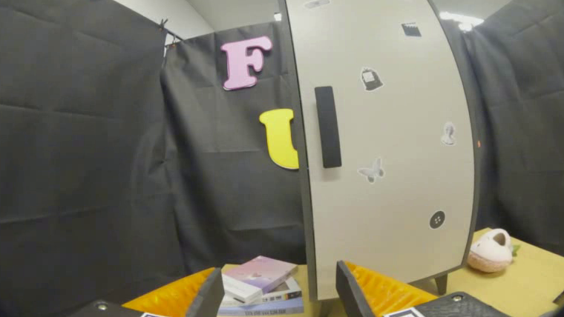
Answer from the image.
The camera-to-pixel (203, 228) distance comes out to 100.3 centimeters.
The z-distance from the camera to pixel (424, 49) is 40.4 centimeters.
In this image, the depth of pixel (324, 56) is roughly 42.3 centimeters.
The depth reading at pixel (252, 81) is 114.3 centimeters.
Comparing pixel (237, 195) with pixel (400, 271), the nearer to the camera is pixel (400, 271).
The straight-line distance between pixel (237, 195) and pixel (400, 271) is 76.2 centimeters.
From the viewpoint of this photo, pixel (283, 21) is 42.9 centimeters away.
